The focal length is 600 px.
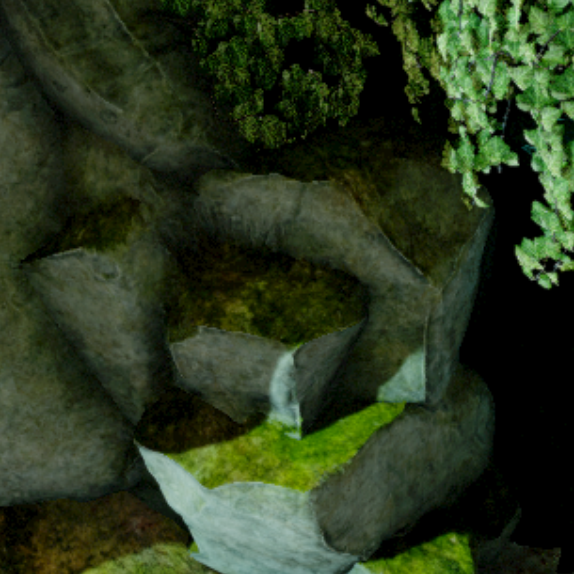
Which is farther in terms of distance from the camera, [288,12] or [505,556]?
[505,556]

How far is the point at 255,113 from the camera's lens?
5.21 meters

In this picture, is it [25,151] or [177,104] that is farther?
[25,151]

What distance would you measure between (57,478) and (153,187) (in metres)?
3.51

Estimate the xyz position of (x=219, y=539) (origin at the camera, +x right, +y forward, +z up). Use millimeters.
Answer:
(-729, 6383, -2506)

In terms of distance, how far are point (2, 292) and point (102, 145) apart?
1775 millimetres

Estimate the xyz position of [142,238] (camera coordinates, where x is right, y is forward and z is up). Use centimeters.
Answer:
(-132, 530, 46)

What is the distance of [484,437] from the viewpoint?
23.9ft

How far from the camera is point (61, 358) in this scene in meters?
5.99

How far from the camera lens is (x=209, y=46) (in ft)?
16.6

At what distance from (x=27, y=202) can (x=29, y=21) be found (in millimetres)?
1689

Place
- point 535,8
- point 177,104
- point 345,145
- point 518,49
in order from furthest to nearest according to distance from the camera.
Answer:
point 345,145
point 177,104
point 518,49
point 535,8

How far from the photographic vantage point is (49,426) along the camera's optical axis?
245 inches

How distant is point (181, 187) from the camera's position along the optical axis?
5.44 m

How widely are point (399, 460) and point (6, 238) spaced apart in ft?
14.2

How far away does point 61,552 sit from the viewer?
6778 millimetres

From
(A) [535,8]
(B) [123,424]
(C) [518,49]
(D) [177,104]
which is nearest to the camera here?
(A) [535,8]

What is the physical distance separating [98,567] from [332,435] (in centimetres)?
313

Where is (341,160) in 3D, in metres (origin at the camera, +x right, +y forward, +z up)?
(0.45, 5.17, 1.10)

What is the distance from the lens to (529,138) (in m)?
3.81

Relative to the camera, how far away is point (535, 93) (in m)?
3.48

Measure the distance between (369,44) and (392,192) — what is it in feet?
5.05
